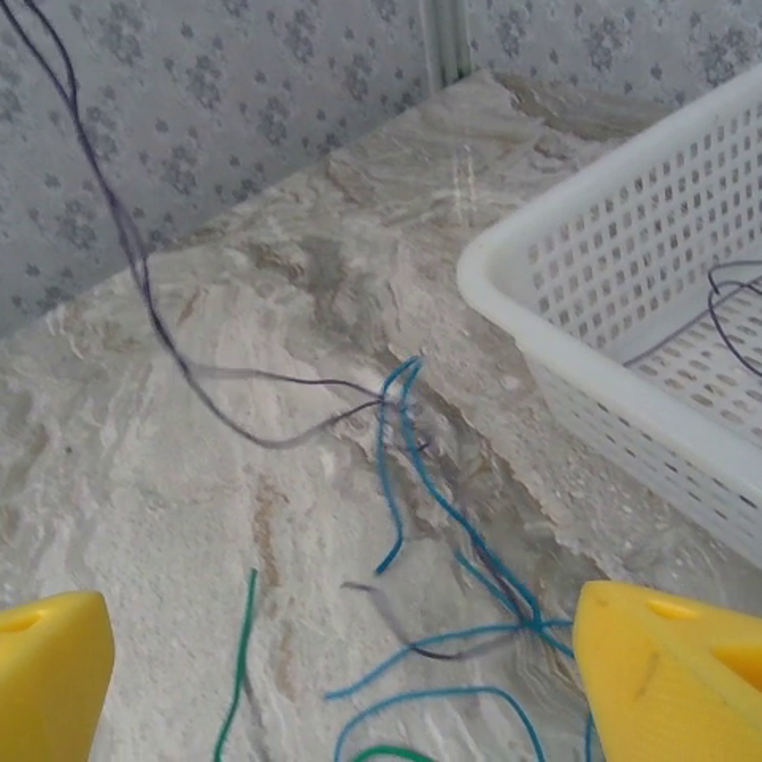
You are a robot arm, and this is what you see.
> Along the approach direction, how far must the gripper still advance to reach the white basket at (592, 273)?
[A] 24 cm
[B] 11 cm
[A] 24 cm
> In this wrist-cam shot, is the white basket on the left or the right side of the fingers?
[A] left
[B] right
[B] right
